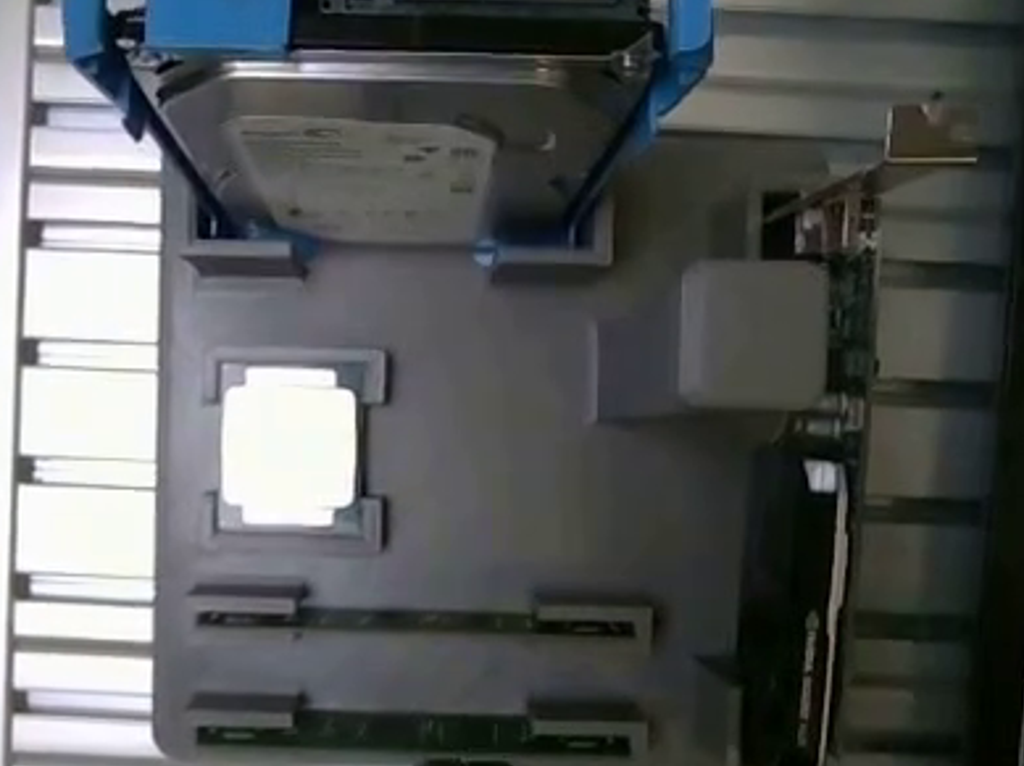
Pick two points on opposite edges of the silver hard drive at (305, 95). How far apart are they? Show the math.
Physical size ~ 11.3 cm
Edges: (97, 86), (668, 111)
Apparent size = sqrt((668 - 97)**2 + (111 - 86)**2) = 572 px
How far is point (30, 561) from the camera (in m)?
0.355
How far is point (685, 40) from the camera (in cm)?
17.8
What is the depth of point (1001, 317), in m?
0.342
